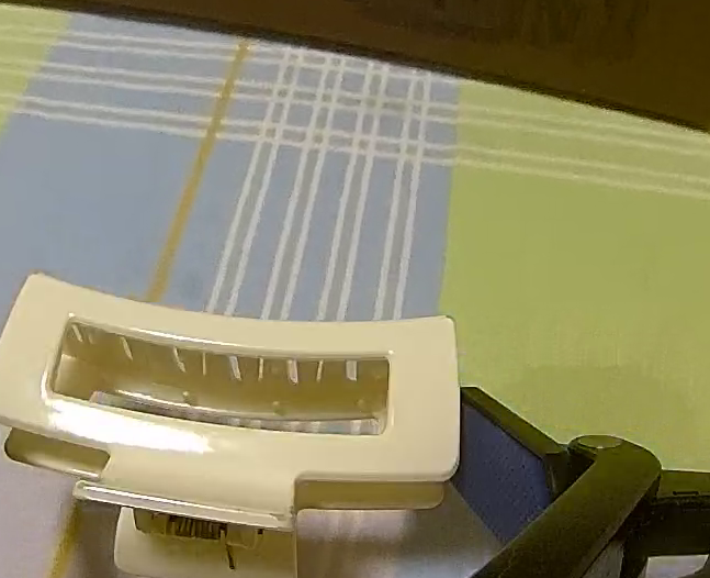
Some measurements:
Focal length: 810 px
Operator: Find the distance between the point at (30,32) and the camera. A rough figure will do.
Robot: ~0.28 m
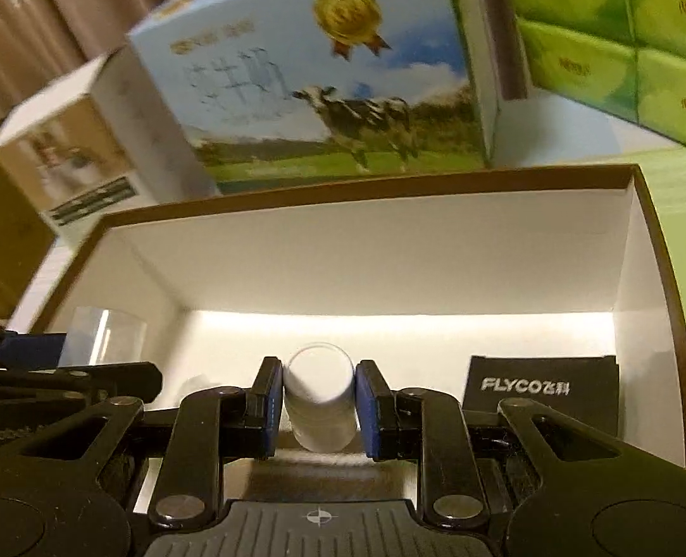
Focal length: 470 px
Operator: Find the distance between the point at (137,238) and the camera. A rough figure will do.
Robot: ~0.32 m
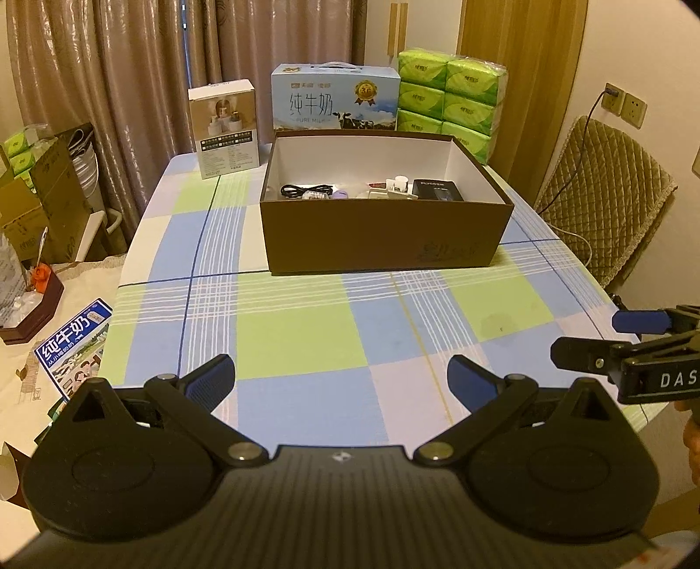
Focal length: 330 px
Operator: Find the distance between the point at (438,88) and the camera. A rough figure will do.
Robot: ~0.67 m
